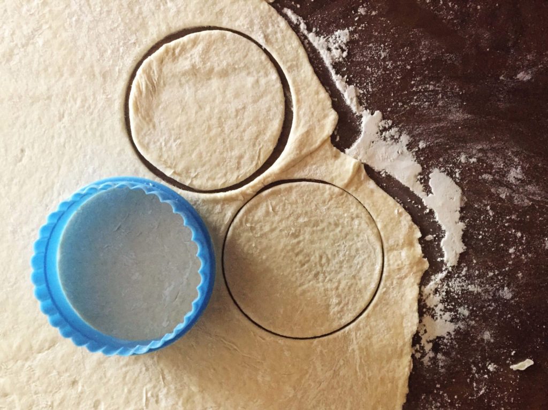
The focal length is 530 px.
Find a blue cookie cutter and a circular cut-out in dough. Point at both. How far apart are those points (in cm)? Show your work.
Blue cookie cutter: pixel (59, 296), depth: about 24.6 cm
Circular cut-out in dough: pixel (302, 259), depth: about 25.7 cm
Difference in the image plane: about 11.5 cm
Depth difference = 25.7 - 24.6 = 1.1 cm
Distance = sqrt(difference in the image plane^2 + depth difference^2) = sqrt(11.5^2 + 1.1^2) = 11.6 cm
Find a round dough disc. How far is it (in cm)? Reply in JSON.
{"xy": [207, 109], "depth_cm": 25.6}
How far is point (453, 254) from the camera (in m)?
0.263
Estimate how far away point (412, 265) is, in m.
0.258
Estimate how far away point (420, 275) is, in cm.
26.0
